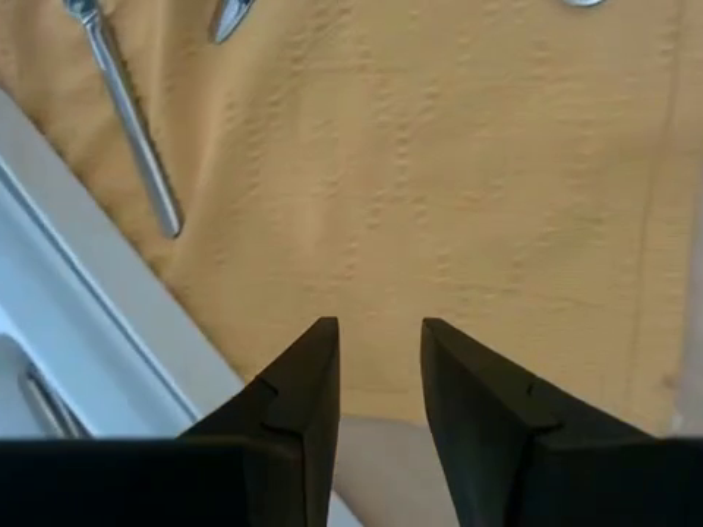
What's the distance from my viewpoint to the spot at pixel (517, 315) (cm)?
19.0 cm
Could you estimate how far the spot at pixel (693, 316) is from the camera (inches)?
7.0 in
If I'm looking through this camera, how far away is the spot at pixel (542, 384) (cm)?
7.3 cm
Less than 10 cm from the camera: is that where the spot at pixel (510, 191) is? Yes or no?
no
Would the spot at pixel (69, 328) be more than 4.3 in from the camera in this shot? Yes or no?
yes
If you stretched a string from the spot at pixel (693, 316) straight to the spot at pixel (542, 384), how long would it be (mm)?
142 mm
